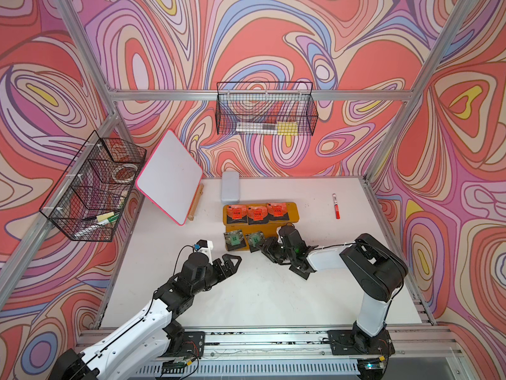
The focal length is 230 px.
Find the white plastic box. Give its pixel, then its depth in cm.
(231, 180), 119.3 cm
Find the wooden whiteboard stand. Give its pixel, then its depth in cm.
(196, 203), 105.4 cm
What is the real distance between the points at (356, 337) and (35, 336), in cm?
86.9
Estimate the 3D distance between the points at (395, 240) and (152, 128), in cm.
120.0
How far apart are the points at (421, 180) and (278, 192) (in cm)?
58.3
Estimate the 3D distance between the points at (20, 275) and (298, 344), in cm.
79.1
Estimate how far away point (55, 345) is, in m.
0.673
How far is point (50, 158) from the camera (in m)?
0.659
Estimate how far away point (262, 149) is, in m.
1.139
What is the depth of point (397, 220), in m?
1.037
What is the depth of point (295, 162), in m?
1.201
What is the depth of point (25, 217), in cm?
58.6
